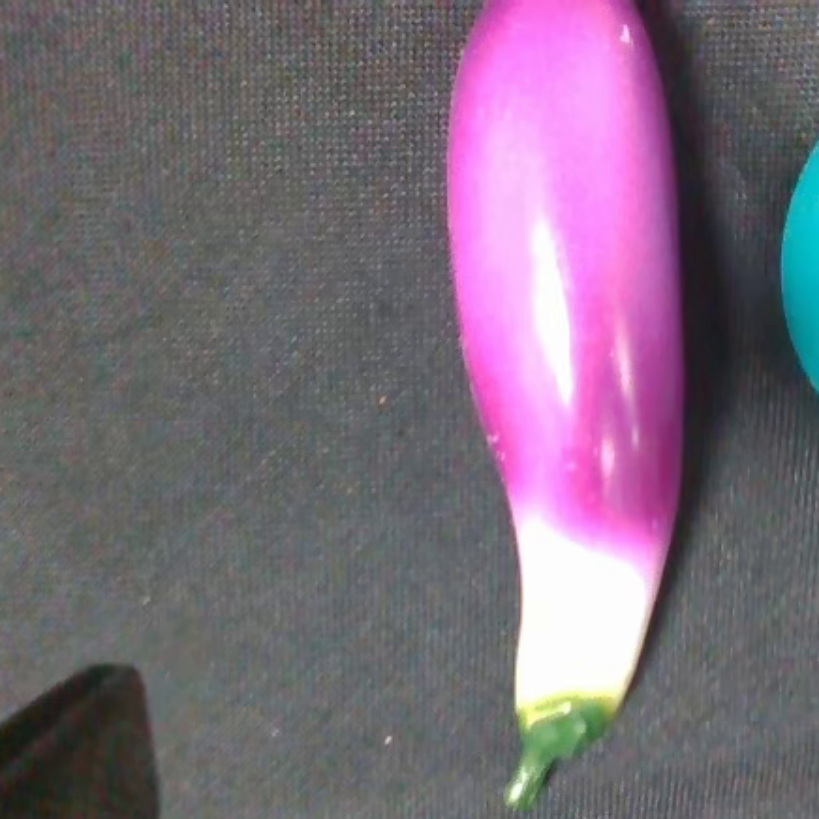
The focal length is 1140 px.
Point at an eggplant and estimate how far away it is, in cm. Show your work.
Position in the image: (575, 359)
Edges: (478, 405), (682, 397)
Apparent size = sqrt((682 - 478)^2 + (405 - 397)^2) = 204 px
Real size: about 4.6 cm
Depth = focal length * real size / apparent size = 1140 * 4.6 / 204 = 25.7 cm
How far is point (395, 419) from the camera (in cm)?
28.5
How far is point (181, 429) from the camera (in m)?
0.28
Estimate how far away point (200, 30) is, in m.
0.27
